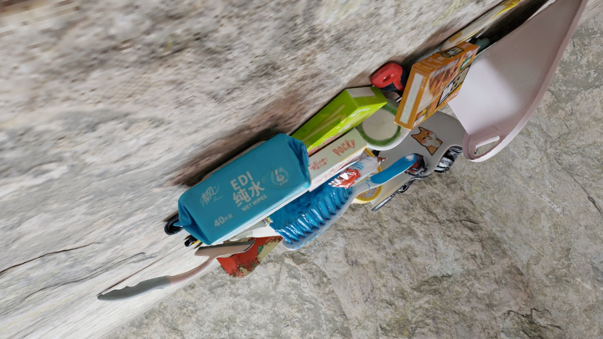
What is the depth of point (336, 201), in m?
0.692
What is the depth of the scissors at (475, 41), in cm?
68.1
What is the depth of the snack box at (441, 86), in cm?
53.6
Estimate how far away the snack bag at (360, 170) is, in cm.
61.7
